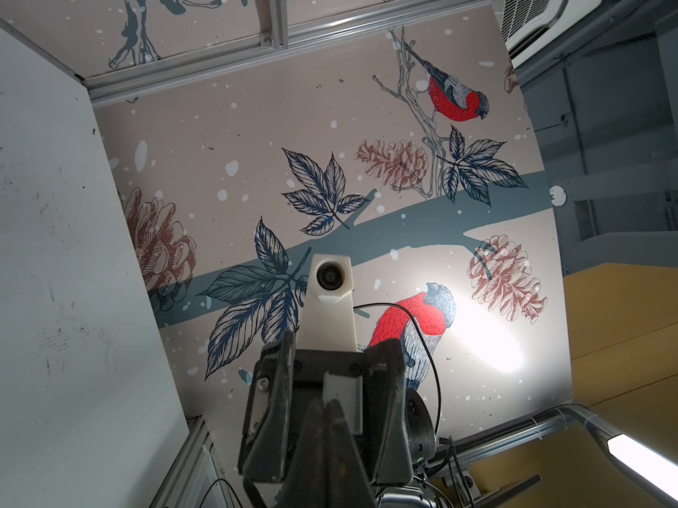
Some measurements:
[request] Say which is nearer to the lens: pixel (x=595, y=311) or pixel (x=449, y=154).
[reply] Pixel (x=449, y=154), by the look of it.
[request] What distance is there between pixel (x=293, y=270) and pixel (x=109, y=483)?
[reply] Straight line: 43.2 centimeters.
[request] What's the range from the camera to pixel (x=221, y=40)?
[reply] It's 58.5 centimeters away.
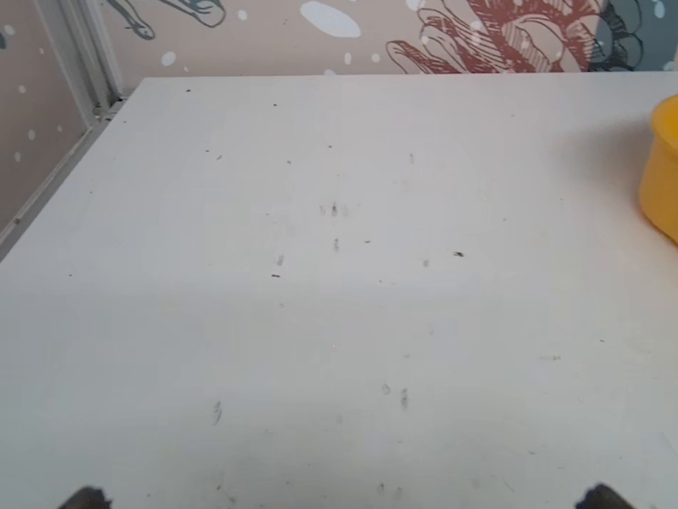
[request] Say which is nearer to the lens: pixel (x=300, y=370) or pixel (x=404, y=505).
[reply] Pixel (x=404, y=505), by the look of it.
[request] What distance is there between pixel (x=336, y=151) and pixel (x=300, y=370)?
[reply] Straight line: 20.7 centimeters.
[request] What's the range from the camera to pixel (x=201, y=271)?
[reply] It's 32.8 centimeters away.
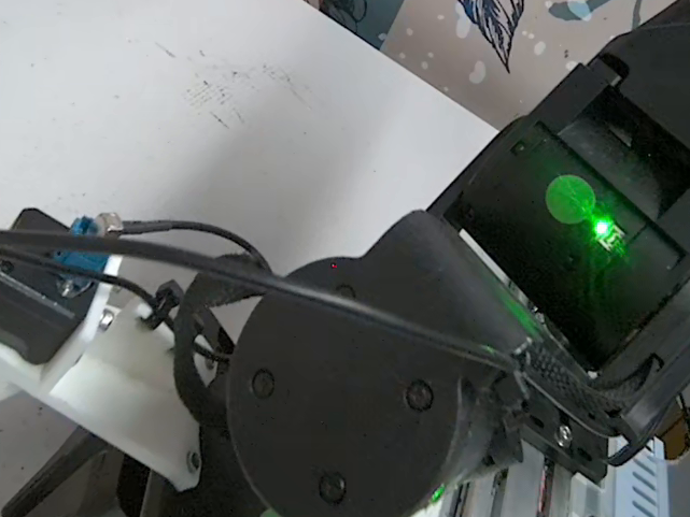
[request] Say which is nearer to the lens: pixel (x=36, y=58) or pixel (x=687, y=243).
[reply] Pixel (x=687, y=243), by the look of it.
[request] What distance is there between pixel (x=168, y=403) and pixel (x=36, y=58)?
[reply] Straight line: 37.3 centimeters.
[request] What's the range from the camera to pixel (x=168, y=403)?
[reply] It's 25.3 centimeters away.
